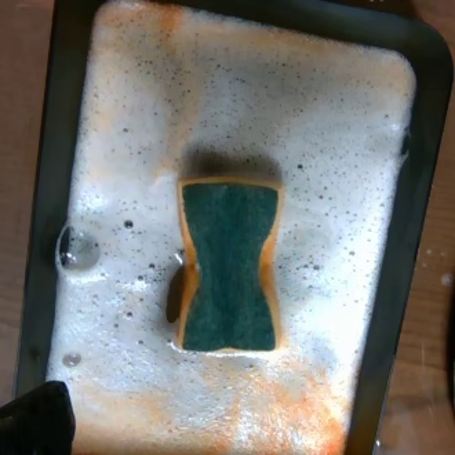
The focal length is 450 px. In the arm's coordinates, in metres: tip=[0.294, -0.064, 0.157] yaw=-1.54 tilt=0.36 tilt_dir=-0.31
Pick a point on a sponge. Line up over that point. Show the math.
Sponge: at (228, 265)
Spot straight below the gripper: (236, 285)
Offset right in the picture: about -0.004 m
Offset up in the picture: about 0.010 m
Picture right, in the arm's axes = (cos(yaw), sin(yaw)) = (cos(-1.54), sin(-1.54)) = (0.031, -1.000)
Picture up, in the arm's axes = (-sin(yaw), cos(yaw)) = (1.000, 0.031)
Move = offset right * picture right + offset up * picture up = -0.004 * (0.031, -1.000) + 0.010 * (1.000, 0.031) = (0.010, 0.004) m
Target = tip + move = (0.294, -0.064) + (0.010, 0.004) = (0.304, -0.060) m
Distance to move = sqrt(0.010^2 + 0.004^2) = 0.011 m
Lined up already (within 0.02 m)? 0.011 < 0.02, so yes
